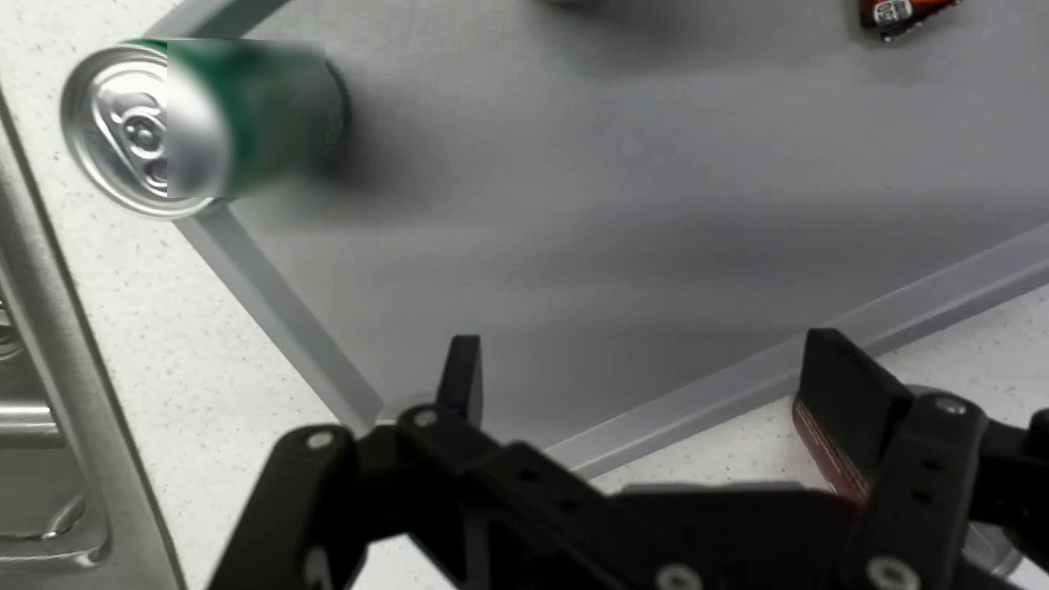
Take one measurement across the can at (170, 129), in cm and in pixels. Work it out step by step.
Actual size ≈ 10.9 cm
Edge pixels: (62, 129), (344, 129)
Size in the image = 344 - 62 = 282 px
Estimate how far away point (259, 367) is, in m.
0.343
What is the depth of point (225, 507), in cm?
38.5
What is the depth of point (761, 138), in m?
0.275
